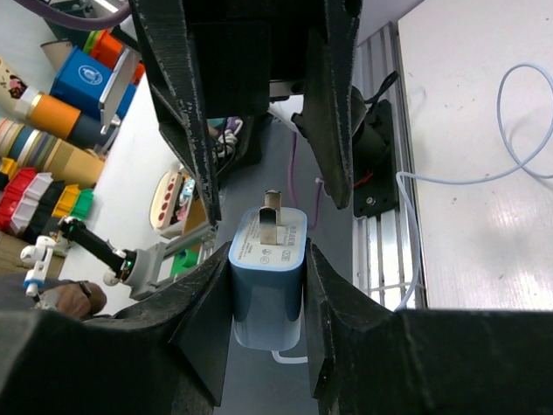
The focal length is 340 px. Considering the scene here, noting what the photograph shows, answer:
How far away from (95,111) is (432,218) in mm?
2599

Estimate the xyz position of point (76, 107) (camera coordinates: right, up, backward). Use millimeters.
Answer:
(-1407, 706, -2409)

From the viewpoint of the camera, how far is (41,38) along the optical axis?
2.382 meters

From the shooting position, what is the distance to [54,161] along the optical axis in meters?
2.142

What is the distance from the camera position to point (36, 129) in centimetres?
214.5

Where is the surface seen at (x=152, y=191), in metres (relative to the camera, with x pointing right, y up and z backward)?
(-0.591, 0.075, -1.642)

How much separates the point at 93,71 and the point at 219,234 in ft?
7.311

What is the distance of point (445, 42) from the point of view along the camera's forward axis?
1.682ft

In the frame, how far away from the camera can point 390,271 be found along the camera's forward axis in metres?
0.431

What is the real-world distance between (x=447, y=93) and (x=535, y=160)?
168mm

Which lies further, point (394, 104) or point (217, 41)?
point (394, 104)

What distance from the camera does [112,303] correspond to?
49.44 inches

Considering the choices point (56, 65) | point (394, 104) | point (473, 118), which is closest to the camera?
point (473, 118)

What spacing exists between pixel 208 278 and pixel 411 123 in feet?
1.572

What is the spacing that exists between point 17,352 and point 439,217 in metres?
0.434

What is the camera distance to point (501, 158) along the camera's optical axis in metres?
0.376

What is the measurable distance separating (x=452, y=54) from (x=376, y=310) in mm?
537

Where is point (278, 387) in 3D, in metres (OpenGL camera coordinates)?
(0.003, -0.261, -0.497)

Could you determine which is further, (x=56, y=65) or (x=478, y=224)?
(x=56, y=65)

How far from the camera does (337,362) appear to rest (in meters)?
0.066

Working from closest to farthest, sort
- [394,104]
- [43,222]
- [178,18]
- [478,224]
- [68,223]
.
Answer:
[178,18]
[478,224]
[394,104]
[68,223]
[43,222]

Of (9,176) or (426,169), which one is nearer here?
(426,169)

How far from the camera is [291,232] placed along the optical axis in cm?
13.3
